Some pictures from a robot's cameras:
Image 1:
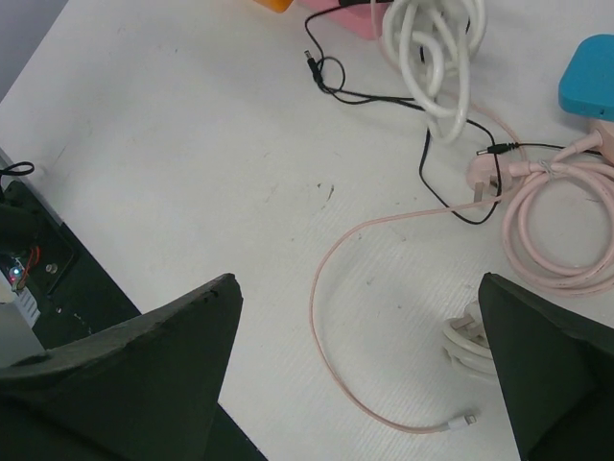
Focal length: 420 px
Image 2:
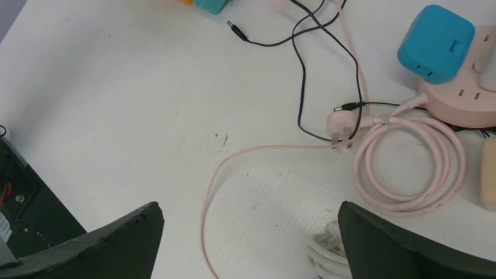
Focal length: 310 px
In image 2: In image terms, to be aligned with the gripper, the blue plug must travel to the left.
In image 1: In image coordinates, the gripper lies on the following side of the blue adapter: left.
